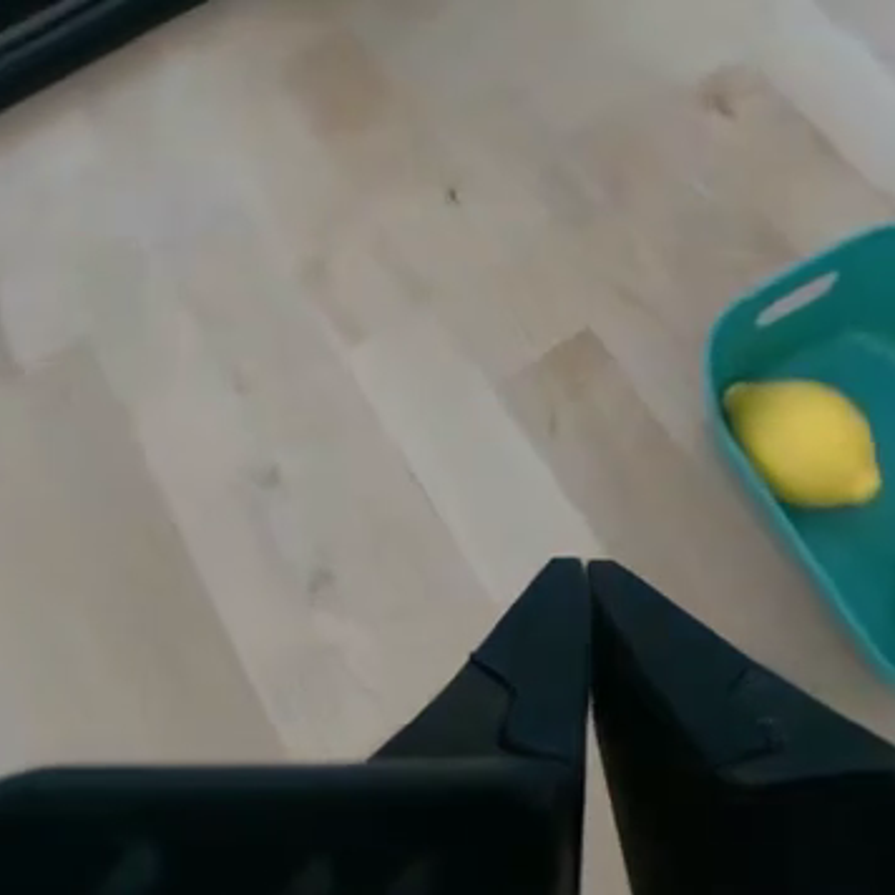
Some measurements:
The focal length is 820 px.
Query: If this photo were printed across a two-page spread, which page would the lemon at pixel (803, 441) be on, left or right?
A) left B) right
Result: B)
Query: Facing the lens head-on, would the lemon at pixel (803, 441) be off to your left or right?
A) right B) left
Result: B)
